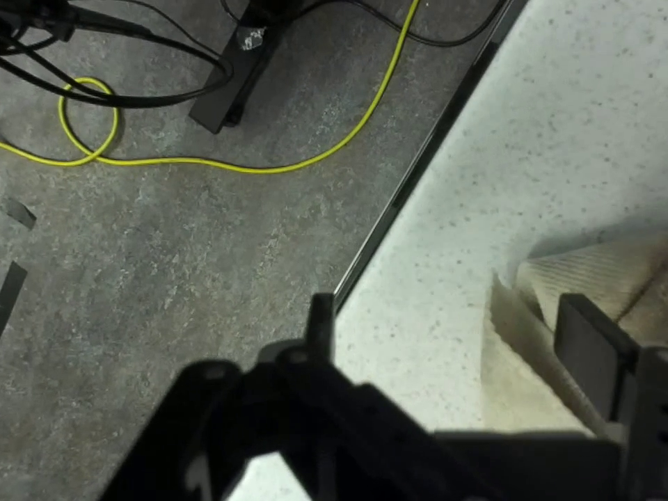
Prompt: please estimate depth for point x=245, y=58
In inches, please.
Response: approx. 40.2 in

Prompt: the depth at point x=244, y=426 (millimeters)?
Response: approx. 114 mm

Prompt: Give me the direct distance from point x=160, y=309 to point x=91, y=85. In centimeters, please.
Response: approx. 54.7 cm

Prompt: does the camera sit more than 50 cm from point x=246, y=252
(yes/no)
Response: yes

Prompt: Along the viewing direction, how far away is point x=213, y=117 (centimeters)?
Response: approx. 106.1 cm

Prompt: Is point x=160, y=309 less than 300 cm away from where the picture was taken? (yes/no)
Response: yes

